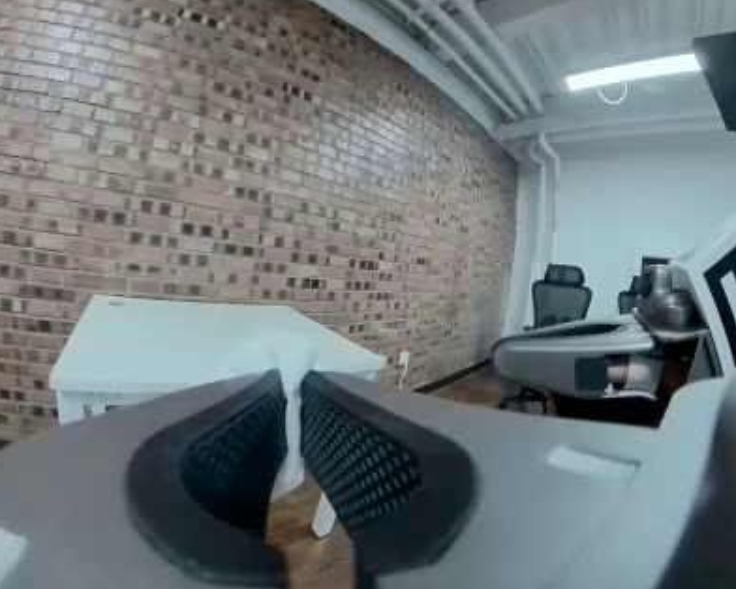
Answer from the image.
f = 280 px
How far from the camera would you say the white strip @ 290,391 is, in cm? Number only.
10.8
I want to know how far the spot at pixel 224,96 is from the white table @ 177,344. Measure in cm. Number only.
97.7
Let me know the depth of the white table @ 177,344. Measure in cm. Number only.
59.7
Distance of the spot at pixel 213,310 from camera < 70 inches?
yes
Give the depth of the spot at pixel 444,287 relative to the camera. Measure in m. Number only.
2.248
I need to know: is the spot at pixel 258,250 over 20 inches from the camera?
yes
